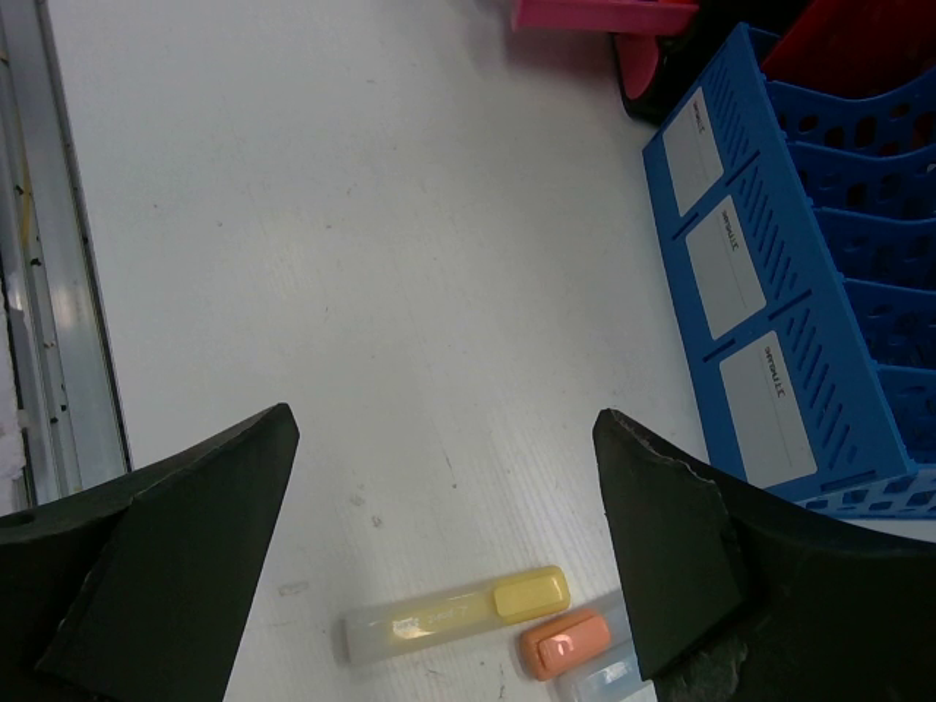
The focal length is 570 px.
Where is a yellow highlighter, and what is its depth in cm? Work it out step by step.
Position in the image: (382, 632)
Edge pixels: (347, 640), (567, 585)
Apparent size = sqrt((567 - 347)^2 + (640 - 585)^2) = 227 px
Physical size ≈ 11.6 cm
Distance = focal length * physical size / apparent size = 570 * 11.6 / 227 = 29.1 cm
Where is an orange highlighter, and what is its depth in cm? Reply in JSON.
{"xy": [560, 644], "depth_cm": 28.7}
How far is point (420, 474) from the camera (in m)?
0.322
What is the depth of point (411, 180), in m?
0.410
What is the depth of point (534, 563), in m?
0.320
